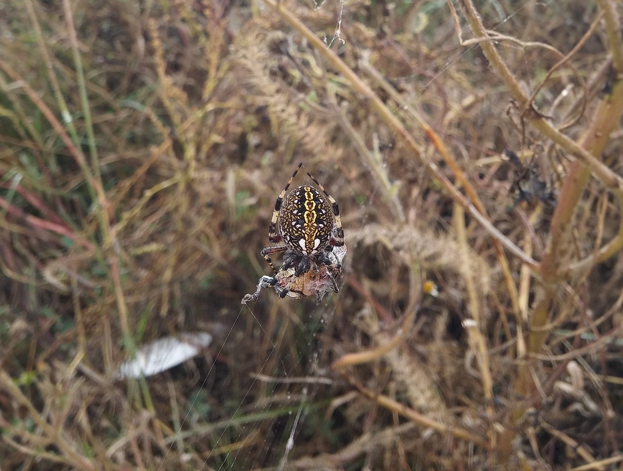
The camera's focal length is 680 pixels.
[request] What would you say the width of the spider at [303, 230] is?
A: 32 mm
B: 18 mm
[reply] B
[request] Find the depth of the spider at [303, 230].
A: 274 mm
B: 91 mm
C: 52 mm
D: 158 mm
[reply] D
